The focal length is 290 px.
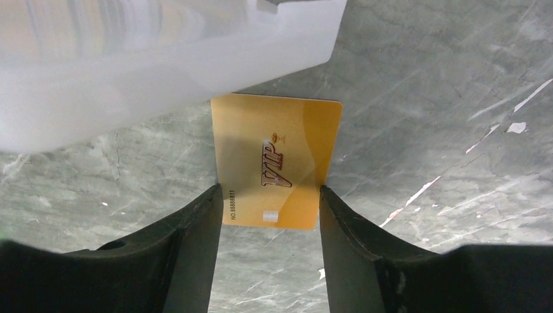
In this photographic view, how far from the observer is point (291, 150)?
0.13 m

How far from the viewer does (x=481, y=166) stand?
13.5cm

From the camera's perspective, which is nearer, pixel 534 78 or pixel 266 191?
pixel 534 78

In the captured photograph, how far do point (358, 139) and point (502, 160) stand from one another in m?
0.07

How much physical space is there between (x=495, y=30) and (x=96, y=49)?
5.56 inches

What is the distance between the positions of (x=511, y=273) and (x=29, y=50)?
14.9cm

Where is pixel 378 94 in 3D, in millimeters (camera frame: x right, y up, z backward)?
(41, 25, -113)

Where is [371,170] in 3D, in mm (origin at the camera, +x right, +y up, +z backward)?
(46, -7, -139)

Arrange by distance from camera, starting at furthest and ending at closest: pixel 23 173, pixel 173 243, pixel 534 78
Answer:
pixel 23 173, pixel 534 78, pixel 173 243

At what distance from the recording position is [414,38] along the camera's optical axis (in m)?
0.10

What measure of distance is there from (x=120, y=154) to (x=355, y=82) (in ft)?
0.37

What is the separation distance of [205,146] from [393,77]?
0.09 metres

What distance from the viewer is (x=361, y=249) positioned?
0.07 m

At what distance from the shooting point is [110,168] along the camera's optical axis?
145 mm

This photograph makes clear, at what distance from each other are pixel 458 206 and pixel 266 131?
114 mm

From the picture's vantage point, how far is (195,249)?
0.258 ft

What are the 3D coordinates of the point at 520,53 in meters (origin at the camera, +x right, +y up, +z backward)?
(0.088, 0.037, -0.100)

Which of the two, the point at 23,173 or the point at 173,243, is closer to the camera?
the point at 173,243

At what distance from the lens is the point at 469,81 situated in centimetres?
10.8

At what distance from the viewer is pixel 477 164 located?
0.13m

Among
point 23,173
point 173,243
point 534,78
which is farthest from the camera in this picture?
point 23,173

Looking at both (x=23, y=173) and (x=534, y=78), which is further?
(x=23, y=173)

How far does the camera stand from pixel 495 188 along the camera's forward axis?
0.14 metres
